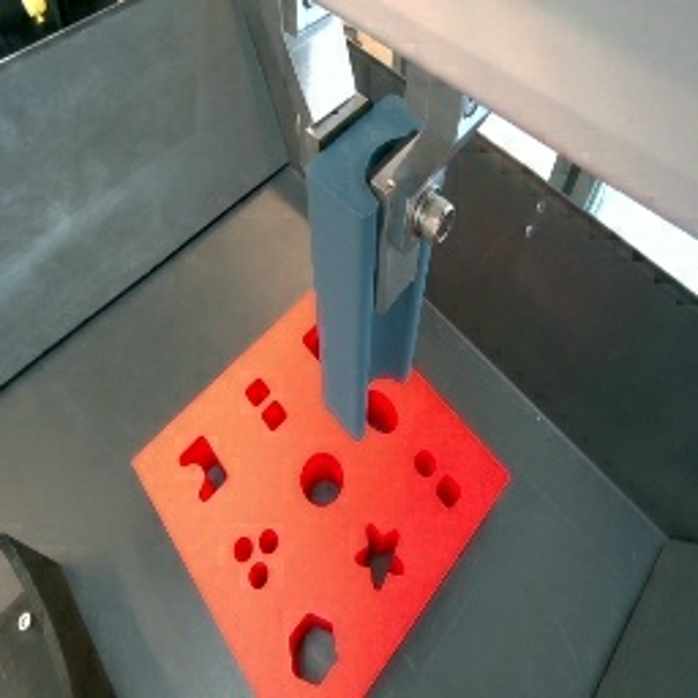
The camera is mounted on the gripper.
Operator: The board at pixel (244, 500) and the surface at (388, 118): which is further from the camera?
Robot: The board at pixel (244, 500).
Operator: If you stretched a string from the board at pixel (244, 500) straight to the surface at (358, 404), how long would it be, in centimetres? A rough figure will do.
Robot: Approximately 21 cm.
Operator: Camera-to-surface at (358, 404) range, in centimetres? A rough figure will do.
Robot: Approximately 17 cm.
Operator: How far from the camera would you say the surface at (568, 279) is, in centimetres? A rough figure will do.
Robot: Approximately 35 cm.
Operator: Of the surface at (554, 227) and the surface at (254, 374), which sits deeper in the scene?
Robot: The surface at (254, 374).
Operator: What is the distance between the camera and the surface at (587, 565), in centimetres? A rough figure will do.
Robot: Approximately 37 cm.
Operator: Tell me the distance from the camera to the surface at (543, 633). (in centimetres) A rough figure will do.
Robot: Approximately 35 cm.
